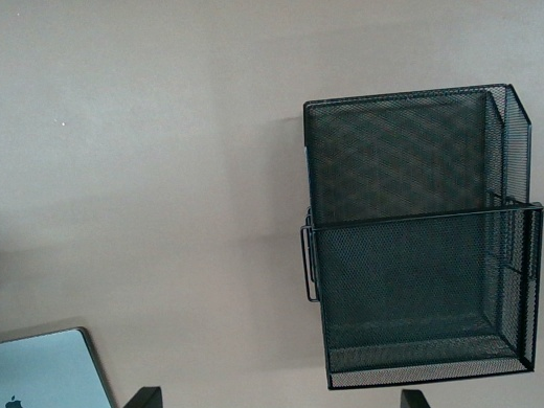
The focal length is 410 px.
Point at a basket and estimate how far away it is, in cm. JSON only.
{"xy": [422, 229], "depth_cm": 58.1}
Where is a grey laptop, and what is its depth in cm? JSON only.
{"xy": [41, 389], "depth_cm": 64.4}
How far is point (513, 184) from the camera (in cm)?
47.8
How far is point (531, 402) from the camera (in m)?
0.664
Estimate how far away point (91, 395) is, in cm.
64.8
